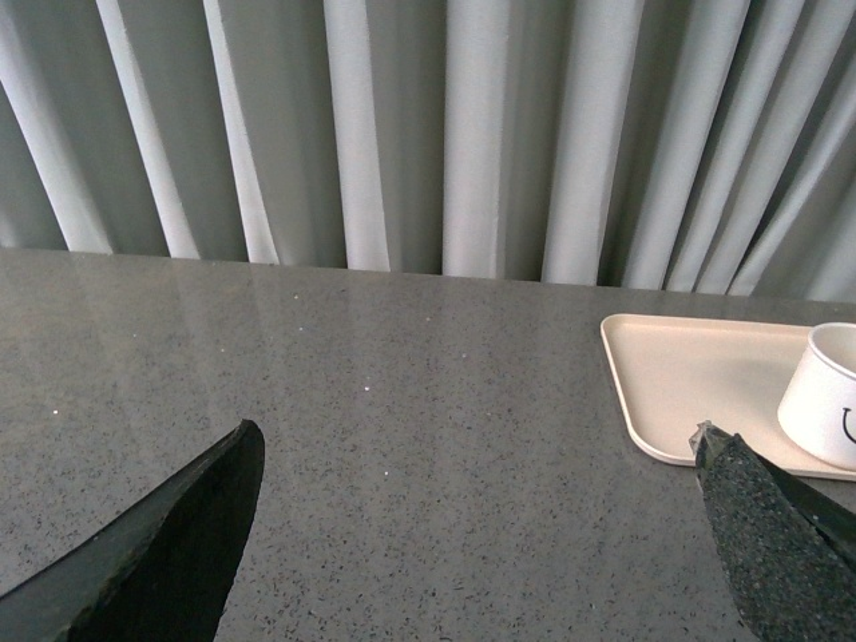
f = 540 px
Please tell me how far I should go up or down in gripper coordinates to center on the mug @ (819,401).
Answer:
Down 0.175 m.
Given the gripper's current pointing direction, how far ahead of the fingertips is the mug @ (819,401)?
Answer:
0.237 m.
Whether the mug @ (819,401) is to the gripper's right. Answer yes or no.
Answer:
yes
